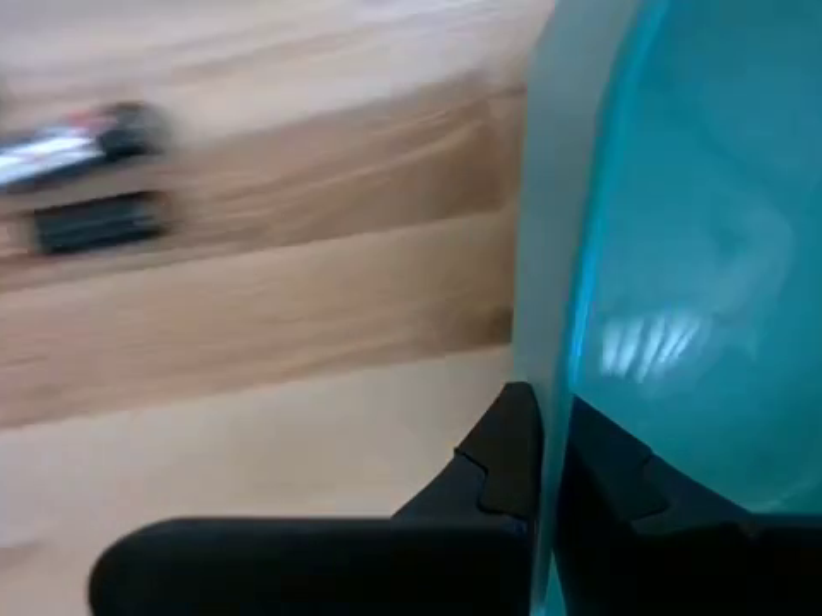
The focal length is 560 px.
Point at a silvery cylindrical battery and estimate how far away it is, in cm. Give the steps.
Location: (105, 136)
Opposite edges: (44, 128), (57, 176)
Size in the image = √((57 − 44)² + (176 − 128)²) = 50 px
Real size ≈ 1.2 cm
Distance = focal length × real size ÷ size in the image = 560 × 1.2 ÷ 50 = 13.4 cm
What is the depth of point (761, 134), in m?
0.15
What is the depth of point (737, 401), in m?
0.18
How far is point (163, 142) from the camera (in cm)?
14.8
